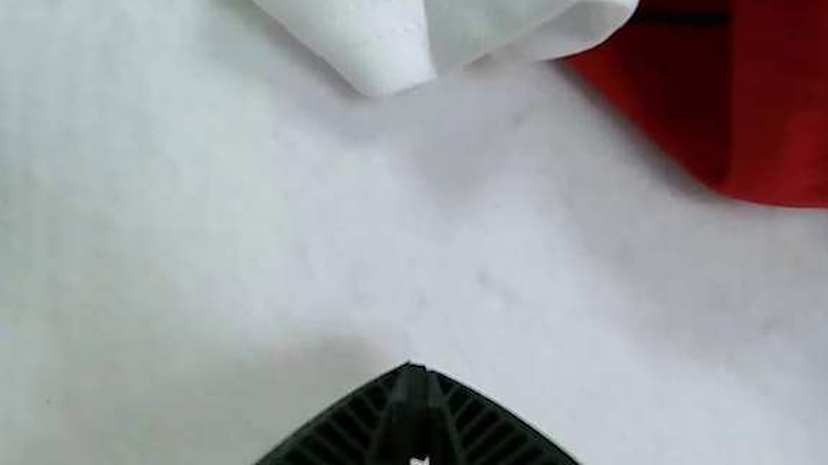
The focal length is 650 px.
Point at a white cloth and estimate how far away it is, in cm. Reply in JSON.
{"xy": [398, 17], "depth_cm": 15.0}
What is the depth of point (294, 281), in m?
0.144
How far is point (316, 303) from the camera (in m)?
0.144
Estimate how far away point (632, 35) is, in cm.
15.1
